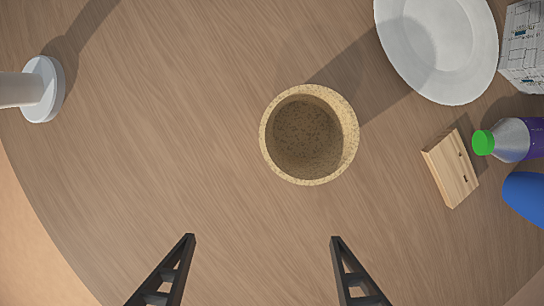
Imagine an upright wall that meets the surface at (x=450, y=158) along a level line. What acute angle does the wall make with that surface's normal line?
0°.
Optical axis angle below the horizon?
80°.
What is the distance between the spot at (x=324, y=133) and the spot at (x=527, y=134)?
26.1cm.
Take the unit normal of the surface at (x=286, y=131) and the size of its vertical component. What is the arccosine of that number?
0°.
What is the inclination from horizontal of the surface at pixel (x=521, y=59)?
90°.
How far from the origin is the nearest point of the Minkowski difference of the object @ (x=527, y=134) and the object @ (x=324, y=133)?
17.4cm.
